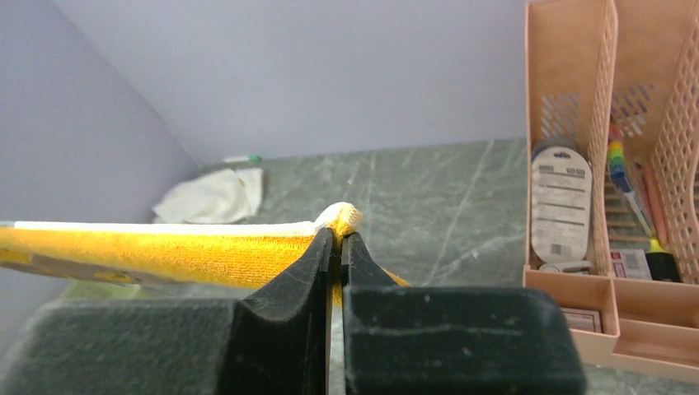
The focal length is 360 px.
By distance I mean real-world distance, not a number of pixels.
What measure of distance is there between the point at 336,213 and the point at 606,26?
428mm

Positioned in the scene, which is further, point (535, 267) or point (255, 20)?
point (255, 20)

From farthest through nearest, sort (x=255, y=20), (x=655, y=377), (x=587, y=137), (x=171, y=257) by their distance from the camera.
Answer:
(x=255, y=20)
(x=587, y=137)
(x=655, y=377)
(x=171, y=257)

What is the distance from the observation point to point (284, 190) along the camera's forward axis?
80.5 centimetres

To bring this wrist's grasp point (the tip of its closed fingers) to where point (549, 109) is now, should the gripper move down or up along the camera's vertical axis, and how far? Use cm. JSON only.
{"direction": "up", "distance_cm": 14.4}

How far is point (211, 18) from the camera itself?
2.160 feet

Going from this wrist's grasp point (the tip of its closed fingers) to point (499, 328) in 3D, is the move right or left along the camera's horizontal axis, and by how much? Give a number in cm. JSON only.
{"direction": "right", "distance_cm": 1.9}

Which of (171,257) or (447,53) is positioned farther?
(447,53)

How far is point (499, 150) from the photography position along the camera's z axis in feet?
2.147

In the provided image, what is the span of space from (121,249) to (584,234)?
51.5cm

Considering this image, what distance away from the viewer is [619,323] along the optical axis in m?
0.363

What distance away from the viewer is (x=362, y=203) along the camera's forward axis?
0.689 meters

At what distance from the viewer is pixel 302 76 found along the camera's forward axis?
2.295 feet

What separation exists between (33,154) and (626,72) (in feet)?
3.314

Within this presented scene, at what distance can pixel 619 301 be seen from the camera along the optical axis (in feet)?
1.264

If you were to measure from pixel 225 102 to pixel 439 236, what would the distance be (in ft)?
1.861

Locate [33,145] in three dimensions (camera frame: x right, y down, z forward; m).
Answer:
(-0.633, -0.099, 0.694)

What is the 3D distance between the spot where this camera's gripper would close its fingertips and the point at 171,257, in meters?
0.106

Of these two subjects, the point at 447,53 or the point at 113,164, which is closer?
the point at 447,53

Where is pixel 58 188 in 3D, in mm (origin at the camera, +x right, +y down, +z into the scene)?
(-615, -16, 730)

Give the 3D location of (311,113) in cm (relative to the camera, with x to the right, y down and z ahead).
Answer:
(-9.6, -17.6, 76.3)

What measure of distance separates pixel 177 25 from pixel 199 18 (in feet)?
0.206

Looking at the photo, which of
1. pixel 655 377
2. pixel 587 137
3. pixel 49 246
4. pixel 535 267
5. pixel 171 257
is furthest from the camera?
pixel 587 137

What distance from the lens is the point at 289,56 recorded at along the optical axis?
670 millimetres

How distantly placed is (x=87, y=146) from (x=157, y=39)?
11.11 inches

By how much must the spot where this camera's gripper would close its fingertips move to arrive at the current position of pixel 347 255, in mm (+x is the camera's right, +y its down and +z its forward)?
(3, 0, -39)

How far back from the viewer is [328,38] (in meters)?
0.620
